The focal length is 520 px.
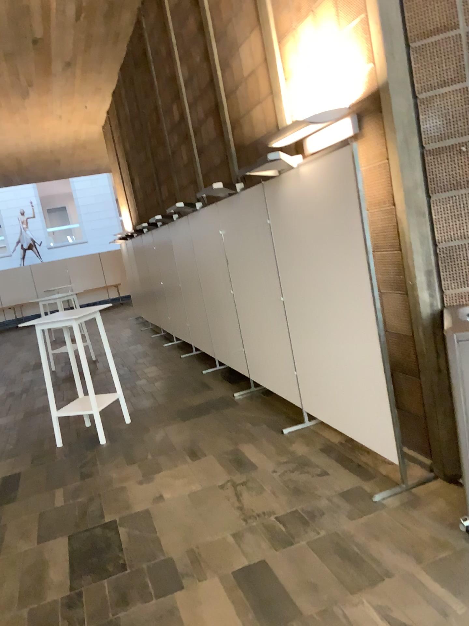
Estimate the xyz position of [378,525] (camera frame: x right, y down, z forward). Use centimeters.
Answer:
(74, 112, 263)

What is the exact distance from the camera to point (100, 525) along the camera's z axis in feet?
10.4

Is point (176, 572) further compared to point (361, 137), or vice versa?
point (361, 137)

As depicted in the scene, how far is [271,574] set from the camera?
241 cm

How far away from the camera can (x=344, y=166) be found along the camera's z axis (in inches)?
115

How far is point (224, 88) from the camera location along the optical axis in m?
4.67

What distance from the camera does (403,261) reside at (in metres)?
2.91

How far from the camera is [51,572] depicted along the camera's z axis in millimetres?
2771

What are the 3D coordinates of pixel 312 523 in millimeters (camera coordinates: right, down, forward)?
(423, 1158, 2752)

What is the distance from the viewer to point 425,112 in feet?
8.69

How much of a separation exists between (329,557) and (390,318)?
4.56ft

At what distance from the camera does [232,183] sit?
4195 millimetres

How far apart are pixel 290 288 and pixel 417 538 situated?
1.83 m

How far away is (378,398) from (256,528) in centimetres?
99

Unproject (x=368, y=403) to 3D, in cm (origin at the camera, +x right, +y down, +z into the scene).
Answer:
(81, 58, 309)

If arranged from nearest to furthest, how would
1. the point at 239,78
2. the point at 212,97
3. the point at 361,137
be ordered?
the point at 361,137 → the point at 239,78 → the point at 212,97

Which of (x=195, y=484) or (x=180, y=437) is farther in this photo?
(x=180, y=437)

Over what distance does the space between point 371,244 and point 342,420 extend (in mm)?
1225

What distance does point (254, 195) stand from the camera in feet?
13.2

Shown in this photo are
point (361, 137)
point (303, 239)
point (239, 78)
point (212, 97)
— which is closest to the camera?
point (361, 137)

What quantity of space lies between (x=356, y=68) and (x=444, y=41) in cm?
49

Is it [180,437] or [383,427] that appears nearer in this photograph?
[383,427]

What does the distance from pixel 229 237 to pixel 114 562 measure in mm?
2892
